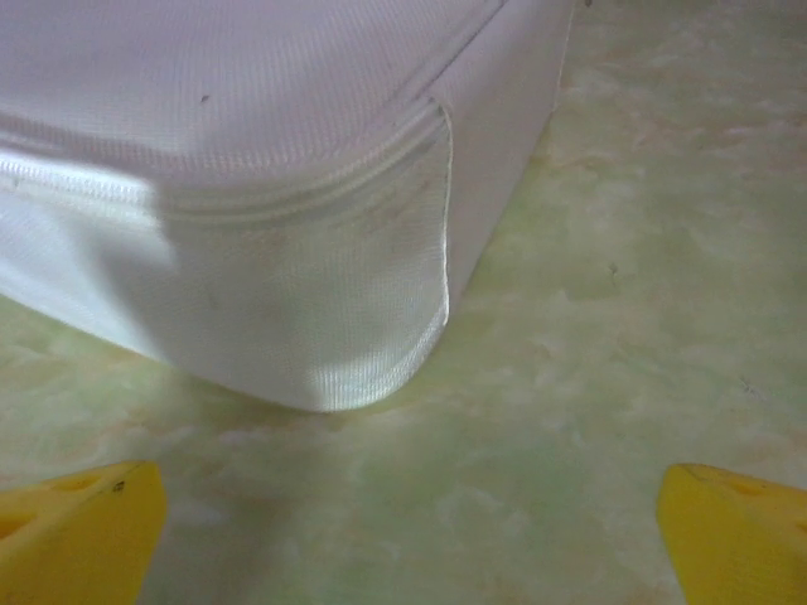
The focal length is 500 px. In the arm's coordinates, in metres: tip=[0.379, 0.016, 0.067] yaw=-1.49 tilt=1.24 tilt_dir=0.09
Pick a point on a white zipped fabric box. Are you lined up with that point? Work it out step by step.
White zipped fabric box: at (252, 164)
Going straight down, the gripper lands at: (415, 540)
Error right in the picture ≈ -0.030 m
Error up in the picture ≈ 0.043 m
Picture right, in the arm's axes = (cos(yaw), sin(yaw)) = (cos(-1.49), sin(-1.49)) = (0.081, -0.997)
Picture up, in the arm's axes = (-sin(yaw), cos(yaw)) = (0.997, 0.081)
Move = error right × picture right + error up × picture up = -0.030 × (0.081, -0.997) + 0.043 × (0.997, 0.081) = (0.040, 0.033) m
Goal = tip + move = (0.379, 0.016) + (0.040, 0.033) = (0.419, 0.049) m
Length of the move = √(0.040² + 0.033²) = 0.052 m
Lined up (within 0.02 m)? 0.052 ≥ 0.02, so no
